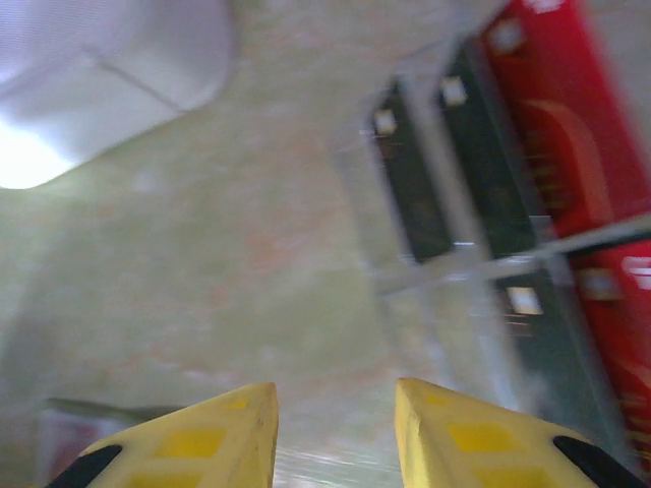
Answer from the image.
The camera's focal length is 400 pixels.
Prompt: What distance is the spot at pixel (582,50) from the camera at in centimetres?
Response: approx. 12.3 cm

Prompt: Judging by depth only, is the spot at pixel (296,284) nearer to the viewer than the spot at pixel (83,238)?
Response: yes

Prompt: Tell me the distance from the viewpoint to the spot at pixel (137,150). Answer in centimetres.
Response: approx. 30.8 cm

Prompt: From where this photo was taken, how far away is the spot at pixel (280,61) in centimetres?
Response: approx. 27.9 cm

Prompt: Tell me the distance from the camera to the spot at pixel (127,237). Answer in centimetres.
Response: approx. 30.5 cm

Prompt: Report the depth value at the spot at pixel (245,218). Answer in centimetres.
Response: approx. 27.7 cm

